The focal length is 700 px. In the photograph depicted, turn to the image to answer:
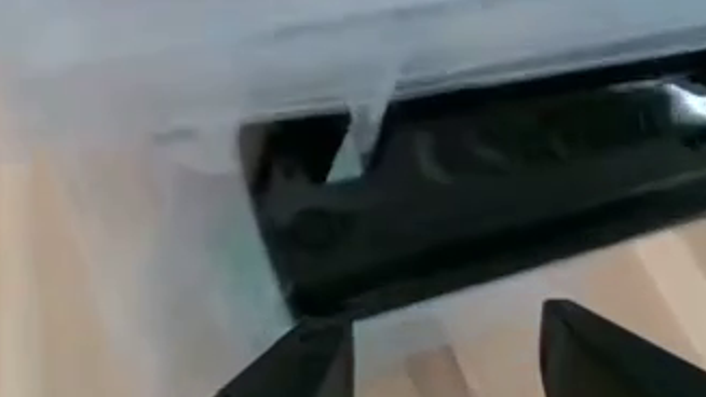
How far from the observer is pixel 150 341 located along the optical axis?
0.210m

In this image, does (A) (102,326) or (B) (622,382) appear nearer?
(B) (622,382)

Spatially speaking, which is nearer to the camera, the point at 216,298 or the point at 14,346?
the point at 14,346

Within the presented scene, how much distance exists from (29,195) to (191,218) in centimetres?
5.3

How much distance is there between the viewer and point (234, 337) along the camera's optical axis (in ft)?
0.710

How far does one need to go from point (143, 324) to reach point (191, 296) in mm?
17

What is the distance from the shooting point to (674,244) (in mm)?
274

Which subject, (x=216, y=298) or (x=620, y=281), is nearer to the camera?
(x=216, y=298)

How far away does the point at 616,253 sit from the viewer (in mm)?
266

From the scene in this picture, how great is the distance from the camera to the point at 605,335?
0.090 m

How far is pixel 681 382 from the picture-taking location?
0.076m

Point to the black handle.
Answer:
(553, 180)

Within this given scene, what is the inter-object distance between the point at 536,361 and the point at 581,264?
48mm

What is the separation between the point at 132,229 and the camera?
234 mm

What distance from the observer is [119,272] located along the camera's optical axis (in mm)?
223

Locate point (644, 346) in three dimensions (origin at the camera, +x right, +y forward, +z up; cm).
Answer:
(3.7, 8.7, -1.9)

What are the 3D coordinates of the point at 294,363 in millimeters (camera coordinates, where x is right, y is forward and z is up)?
(-7, 82, -19)

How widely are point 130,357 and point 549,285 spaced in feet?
0.469
